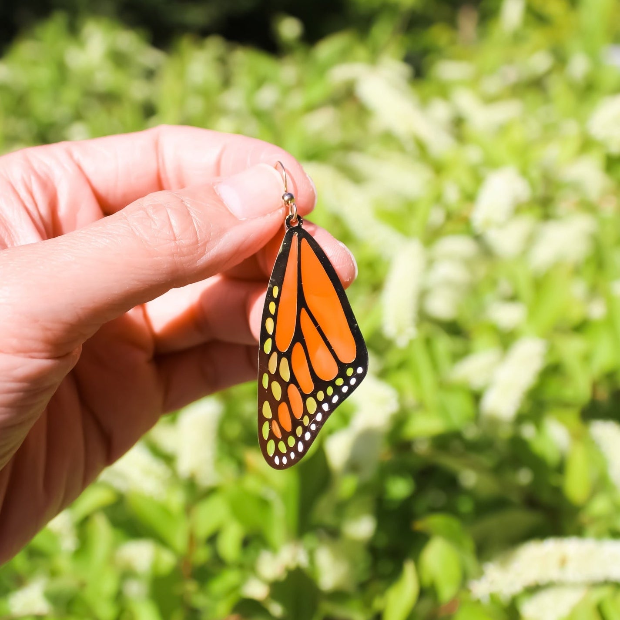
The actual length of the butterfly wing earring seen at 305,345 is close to 5.7 cm.
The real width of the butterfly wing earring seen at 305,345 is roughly 2.0 cm.
